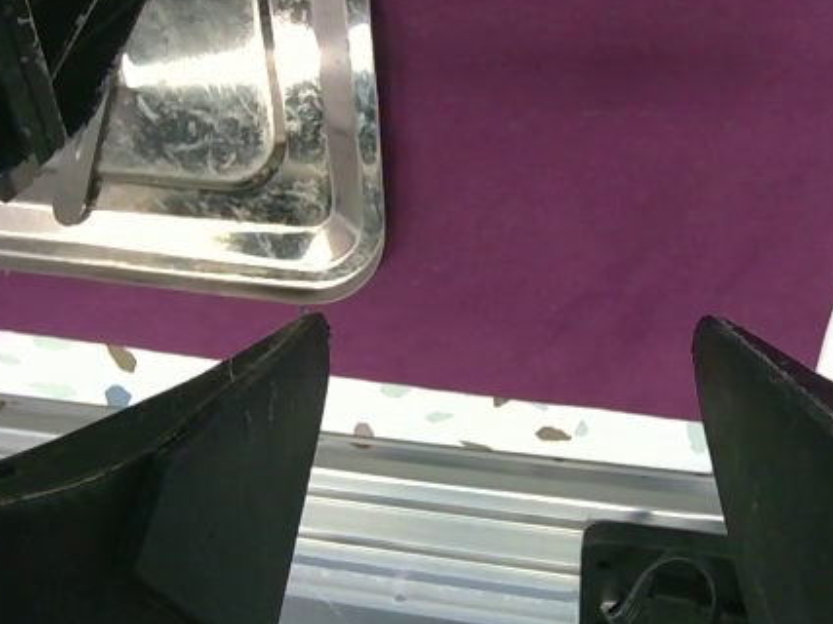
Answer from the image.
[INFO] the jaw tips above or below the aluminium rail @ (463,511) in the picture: Above
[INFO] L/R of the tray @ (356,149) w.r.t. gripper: Left
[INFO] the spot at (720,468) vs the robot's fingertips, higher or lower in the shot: Lower
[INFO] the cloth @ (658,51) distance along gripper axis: 9 centimeters
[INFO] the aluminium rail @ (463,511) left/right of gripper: Left
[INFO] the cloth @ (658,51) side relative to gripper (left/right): Right
